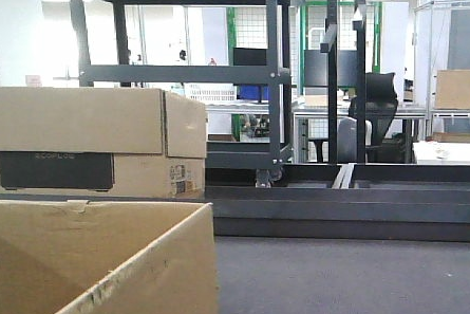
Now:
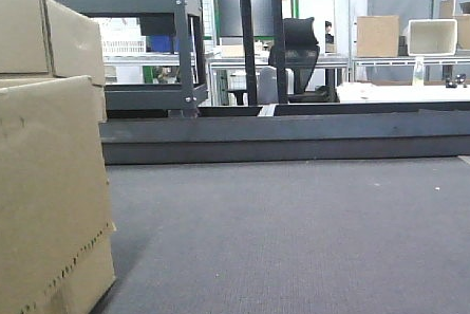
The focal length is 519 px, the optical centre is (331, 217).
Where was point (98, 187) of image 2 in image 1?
[210, 294]
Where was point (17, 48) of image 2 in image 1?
[138, 131]
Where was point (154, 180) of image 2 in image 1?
[245, 255]
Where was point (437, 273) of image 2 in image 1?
out of view
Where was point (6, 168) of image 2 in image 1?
[153, 305]
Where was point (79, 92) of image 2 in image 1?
[203, 221]
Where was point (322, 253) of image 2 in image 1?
out of view
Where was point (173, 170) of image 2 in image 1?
[262, 245]
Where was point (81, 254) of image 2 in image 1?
out of view
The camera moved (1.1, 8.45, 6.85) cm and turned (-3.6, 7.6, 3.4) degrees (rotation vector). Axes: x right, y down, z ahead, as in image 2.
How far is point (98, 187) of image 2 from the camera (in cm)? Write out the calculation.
Match in image 1: (210, 294)
Lens distortion: small
With the camera's turn undone = (210, 294) rotated by (3.6, -7.6, -3.4) degrees = (140, 273)
Parallax in y = 273 − 187 = 86 px
Pixels from centre = 273 − 217 = 56 px
Depth = (focal length × move down − pixels from centre × move ahead) / parallax = (519 × 8.45 − 56 × 6.85) / 86 = (4385.55 − 383.6) / 86 = 4001.95 / 86 = 46.5 cm
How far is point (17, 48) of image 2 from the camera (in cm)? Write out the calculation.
Match in image 1: (138, 131)
Lens distortion: small
With the camera's turn undone = (138, 131) rotated by (3.6, -7.6, -3.4) degrees = (46, 105)
Parallax in y = 105 − 48 = 57 px
Pixels from centre = 105 − 217 = -112 px
Depth = (focal length × move down − pixels from centre × move ahead) / parallax = (519 × 8.45 − (-112) × 6.85) / 57 = (4385.55 − (-767.2)) / 57 = 5152.75 / 57 = 90.4 cm
